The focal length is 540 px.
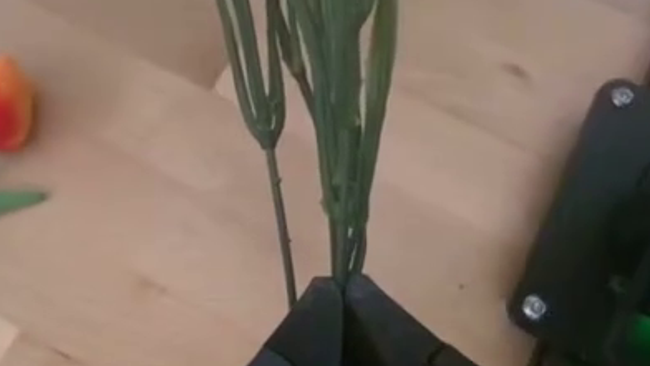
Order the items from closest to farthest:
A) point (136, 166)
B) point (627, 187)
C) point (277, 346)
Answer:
point (277, 346) < point (627, 187) < point (136, 166)

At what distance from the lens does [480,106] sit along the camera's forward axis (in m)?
0.267

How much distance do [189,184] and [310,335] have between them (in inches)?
7.43

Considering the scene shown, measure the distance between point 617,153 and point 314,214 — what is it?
13.4cm

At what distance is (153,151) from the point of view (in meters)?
0.254

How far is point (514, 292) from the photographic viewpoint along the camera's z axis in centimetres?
23.1

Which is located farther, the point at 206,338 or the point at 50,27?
the point at 50,27

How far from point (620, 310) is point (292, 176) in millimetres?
148

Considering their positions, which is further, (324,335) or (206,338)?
(206,338)

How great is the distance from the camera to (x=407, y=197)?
10.02 inches

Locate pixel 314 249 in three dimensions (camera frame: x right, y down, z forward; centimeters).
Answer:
(-0.5, 3.0, 24.6)

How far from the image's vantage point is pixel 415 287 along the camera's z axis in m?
0.244

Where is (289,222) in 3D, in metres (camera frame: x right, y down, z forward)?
(-0.017, 0.019, 0.249)

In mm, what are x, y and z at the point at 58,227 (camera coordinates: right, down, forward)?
(-125, 21, 242)

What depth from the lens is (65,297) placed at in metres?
0.235

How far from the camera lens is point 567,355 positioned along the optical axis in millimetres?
223

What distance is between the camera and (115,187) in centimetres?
24.8

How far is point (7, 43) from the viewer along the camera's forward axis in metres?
0.264

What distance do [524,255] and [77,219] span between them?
207 mm

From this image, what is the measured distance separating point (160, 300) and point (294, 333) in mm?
180

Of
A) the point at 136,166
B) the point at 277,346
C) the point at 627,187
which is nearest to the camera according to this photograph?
the point at 277,346

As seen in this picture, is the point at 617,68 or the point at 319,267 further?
the point at 617,68

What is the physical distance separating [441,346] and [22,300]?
22.5cm
